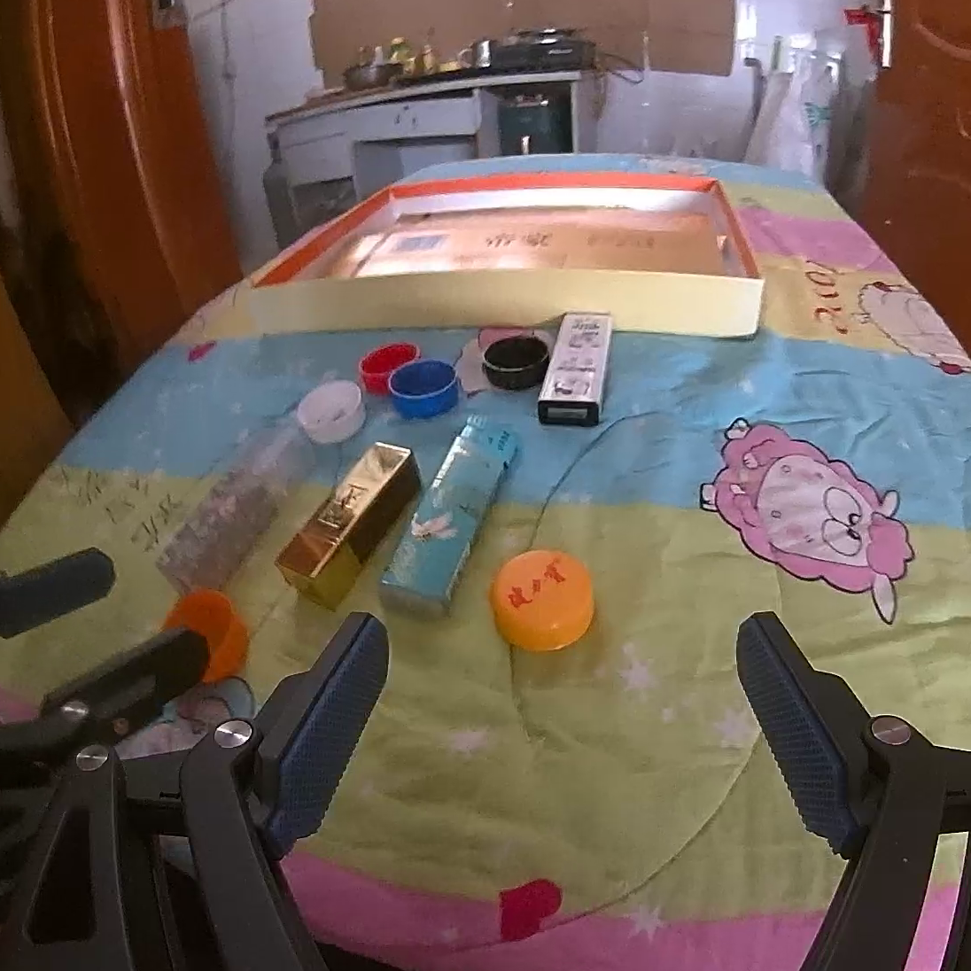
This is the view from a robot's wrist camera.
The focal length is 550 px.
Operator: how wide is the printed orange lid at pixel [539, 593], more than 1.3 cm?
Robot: yes
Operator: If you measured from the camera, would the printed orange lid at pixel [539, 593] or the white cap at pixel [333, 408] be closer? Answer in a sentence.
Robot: Weighing the printed orange lid at pixel [539, 593] against the white cap at pixel [333, 408] for camera distance, the nearer is the printed orange lid.
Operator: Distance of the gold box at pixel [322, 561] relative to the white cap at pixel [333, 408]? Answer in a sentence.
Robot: The distance of the white cap at pixel [333, 408] from the gold box at pixel [322, 561] is about 9.5 cm.
